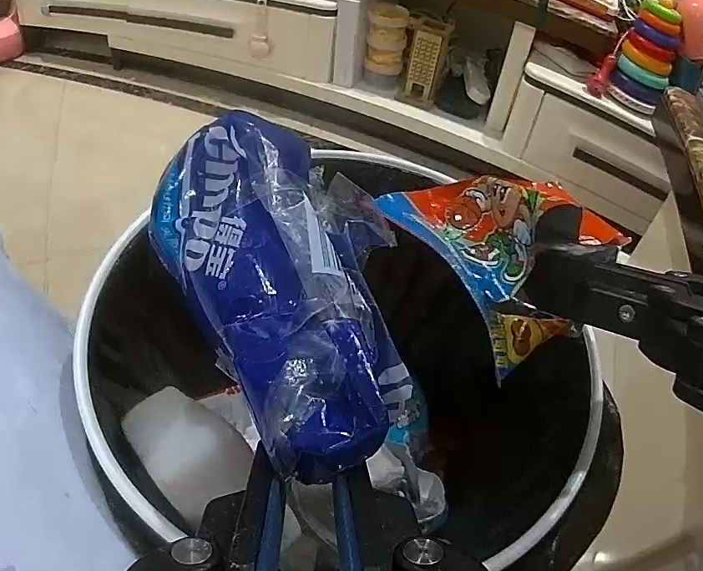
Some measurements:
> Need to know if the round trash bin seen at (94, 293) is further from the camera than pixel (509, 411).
Nope
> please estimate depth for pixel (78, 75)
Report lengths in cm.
Somewhere near 130 cm.
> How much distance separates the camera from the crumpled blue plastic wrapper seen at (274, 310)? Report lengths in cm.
It's roughly 10 cm from the lens.
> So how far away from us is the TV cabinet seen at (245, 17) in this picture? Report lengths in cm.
I'd say 106 cm.
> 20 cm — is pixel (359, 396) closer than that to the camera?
Yep
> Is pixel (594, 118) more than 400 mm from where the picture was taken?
Yep
